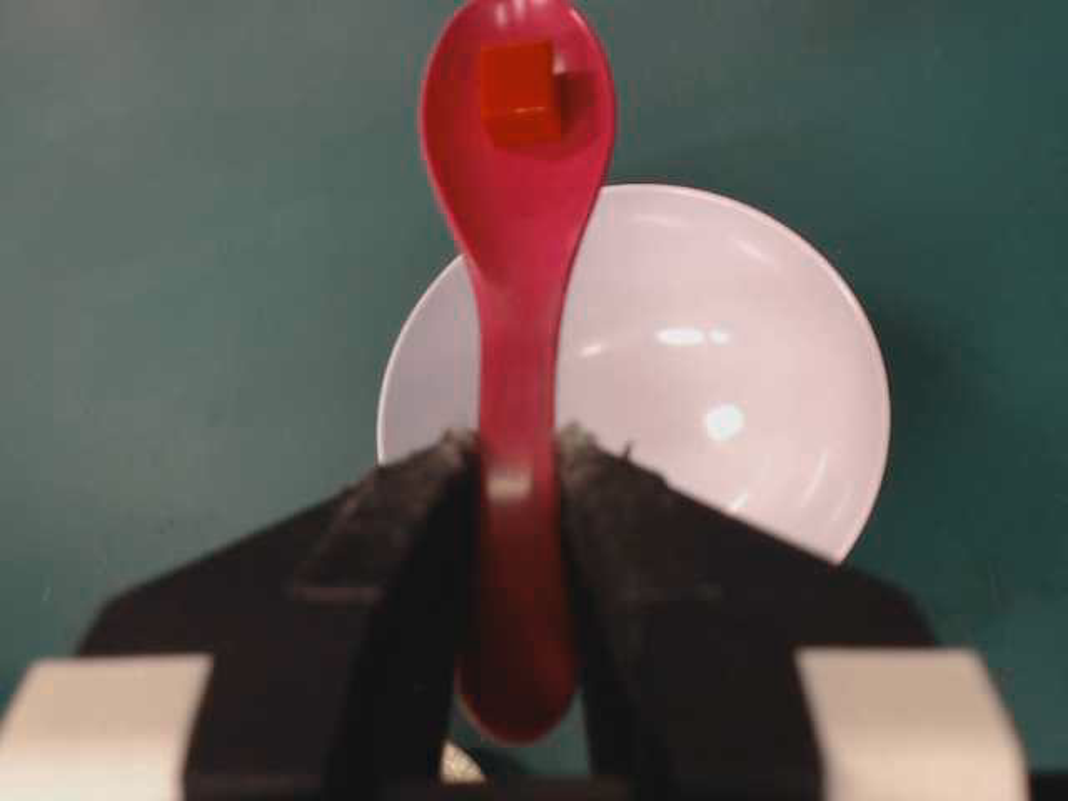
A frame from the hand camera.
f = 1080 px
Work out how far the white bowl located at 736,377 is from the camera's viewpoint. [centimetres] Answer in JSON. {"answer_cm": 36.6}
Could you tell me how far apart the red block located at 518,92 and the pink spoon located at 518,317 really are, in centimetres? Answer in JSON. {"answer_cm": 3.5}
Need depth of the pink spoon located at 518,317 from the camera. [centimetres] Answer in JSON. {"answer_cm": 16.4}
